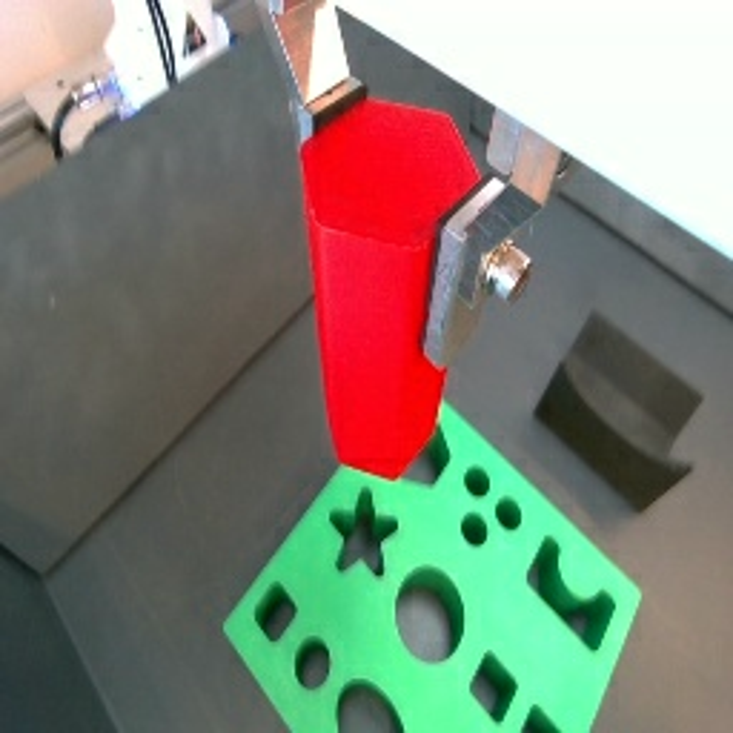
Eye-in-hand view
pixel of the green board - (310, 619)
